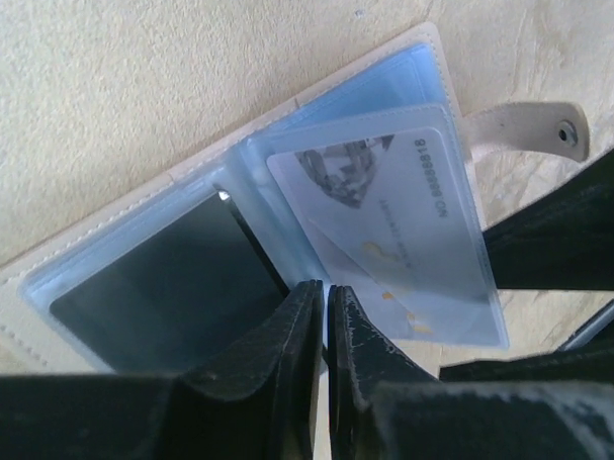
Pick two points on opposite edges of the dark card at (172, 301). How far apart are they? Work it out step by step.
Physical span ~ 5.5 cm
Edge pixels: (95, 352), (258, 245)
Span in the image = sqrt((258 - 95)**2 + (352 - 245)**2) = 195 px
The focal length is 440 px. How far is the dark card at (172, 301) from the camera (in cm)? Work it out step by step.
Depth = focal length * physical span / span in the image = 440 * 5.5 / 195 = 12.4 cm
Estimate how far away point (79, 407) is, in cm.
3.1
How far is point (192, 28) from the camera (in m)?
0.116
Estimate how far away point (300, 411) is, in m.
0.099
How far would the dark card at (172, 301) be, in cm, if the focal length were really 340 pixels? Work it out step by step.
Depth = focal length * physical span / span in the image = 340 * 5.5 / 195 = 9.6 cm
